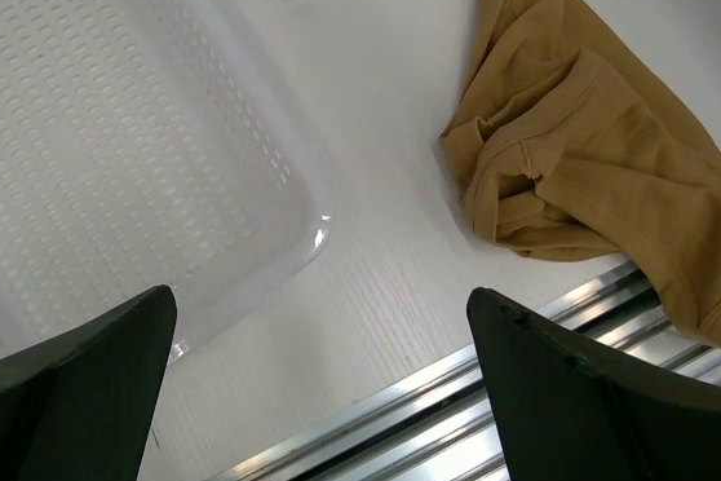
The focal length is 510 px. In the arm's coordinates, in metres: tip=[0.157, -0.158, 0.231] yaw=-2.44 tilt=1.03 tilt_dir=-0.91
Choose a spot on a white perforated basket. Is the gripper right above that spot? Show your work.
White perforated basket: at (87, 154)
Where the gripper would land: (308, 312)
Offset right in the picture: about -0.166 m
Offset up in the picture: about 0.113 m
Picture right, in the arm's axes = (cos(yaw), sin(yaw)) = (cos(-2.44), sin(-2.44)) = (-0.764, -0.645)
Picture up, in the arm's axes = (-sin(yaw), cos(yaw)) = (0.645, -0.764)
Move = offset right * picture right + offset up * picture up = -0.166 * (-0.764, -0.645) + 0.113 * (0.645, -0.764) = (0.200, 0.021) m
New position = tip + move = (0.157, -0.158) + (0.200, 0.021) = (0.357, -0.137) m
Distance to move = sqrt(0.200^2 + 0.021^2) = 0.201 m
Lined up (within 0.02 m)? 0.201 >= 0.02, so no
